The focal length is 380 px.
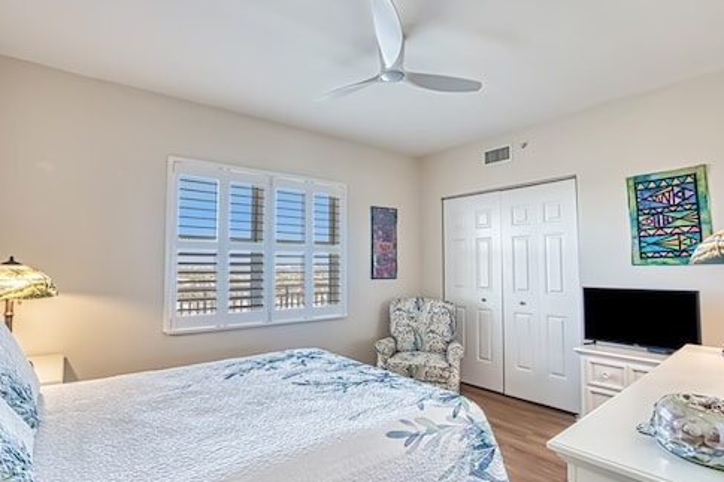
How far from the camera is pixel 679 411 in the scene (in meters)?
0.94

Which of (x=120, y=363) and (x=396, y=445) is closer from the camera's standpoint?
(x=396, y=445)

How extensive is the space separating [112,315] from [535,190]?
378cm

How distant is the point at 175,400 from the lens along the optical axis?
1.71m

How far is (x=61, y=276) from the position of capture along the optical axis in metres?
2.59

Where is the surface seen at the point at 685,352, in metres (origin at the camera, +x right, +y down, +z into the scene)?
(1.74, 0.61, 2.05)

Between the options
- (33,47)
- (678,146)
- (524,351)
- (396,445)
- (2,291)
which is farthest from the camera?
(524,351)

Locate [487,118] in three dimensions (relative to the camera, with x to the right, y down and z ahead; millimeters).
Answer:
(1151, -1115, 3590)

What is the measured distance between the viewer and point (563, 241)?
3506 millimetres

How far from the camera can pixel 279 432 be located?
54.0 inches

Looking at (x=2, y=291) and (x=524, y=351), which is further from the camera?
(x=524, y=351)

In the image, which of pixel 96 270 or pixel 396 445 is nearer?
pixel 396 445

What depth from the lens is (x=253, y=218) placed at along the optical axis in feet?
11.3

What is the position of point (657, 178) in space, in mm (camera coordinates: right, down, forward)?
(2253, -468, 2970)

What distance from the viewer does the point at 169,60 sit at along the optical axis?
259cm

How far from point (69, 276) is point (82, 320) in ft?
1.04

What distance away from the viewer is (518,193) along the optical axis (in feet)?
12.7

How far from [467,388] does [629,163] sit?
2660 mm

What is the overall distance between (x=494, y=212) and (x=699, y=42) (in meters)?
1.99

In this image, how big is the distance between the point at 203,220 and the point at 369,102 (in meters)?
1.70

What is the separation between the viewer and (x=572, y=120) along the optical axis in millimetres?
3481

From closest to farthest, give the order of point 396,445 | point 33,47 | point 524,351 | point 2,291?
point 396,445
point 2,291
point 33,47
point 524,351

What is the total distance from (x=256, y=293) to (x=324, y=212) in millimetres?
1086
